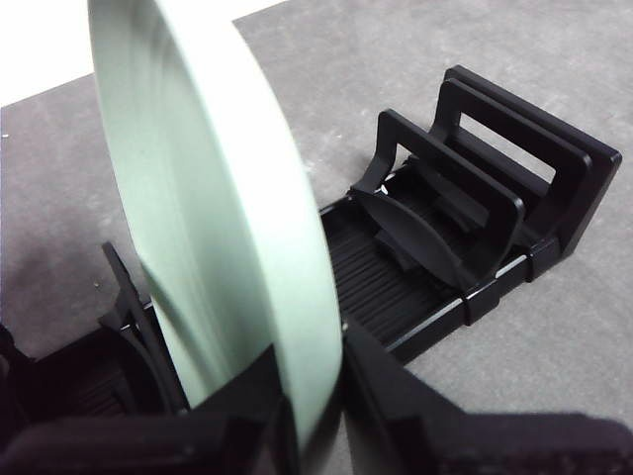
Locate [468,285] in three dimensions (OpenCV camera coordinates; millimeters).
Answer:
(80, 26, 251)

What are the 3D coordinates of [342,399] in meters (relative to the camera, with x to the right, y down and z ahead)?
(0.004, 0.038, 0.105)

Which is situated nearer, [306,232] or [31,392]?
[306,232]

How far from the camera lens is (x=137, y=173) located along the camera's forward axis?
194 mm

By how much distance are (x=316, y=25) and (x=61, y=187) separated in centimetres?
32.9

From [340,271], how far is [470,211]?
0.290 ft

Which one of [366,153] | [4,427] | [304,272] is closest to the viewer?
[304,272]

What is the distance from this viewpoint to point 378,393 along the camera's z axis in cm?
8.6

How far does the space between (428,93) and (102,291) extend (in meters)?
0.32

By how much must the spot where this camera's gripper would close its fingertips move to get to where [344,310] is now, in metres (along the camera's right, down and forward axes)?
(0.012, 0.015, 0.127)

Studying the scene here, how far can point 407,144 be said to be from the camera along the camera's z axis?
0.905 ft

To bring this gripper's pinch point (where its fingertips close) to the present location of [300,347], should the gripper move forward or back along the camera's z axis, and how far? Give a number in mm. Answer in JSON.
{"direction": "back", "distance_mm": 46}

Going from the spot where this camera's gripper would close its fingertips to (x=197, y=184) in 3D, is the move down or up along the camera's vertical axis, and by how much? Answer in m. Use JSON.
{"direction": "up", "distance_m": 0.047}

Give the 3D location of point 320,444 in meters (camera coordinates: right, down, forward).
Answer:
(-0.001, 0.044, 0.097)

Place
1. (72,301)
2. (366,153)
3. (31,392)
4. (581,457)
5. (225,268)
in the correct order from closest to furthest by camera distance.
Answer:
1. (581,457)
2. (225,268)
3. (31,392)
4. (72,301)
5. (366,153)

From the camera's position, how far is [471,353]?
0.826 ft

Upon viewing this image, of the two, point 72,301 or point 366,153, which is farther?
point 366,153

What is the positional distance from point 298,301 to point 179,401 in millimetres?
125

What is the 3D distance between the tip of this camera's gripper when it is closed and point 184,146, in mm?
84

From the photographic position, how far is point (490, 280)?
0.830 feet

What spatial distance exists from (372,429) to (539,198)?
0.728 feet

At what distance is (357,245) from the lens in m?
0.29

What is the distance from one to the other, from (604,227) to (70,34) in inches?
19.92

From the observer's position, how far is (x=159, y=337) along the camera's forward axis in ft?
0.73

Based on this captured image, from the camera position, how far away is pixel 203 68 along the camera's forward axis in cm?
7.8

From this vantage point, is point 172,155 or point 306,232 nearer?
point 306,232

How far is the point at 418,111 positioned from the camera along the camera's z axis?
40.3 cm
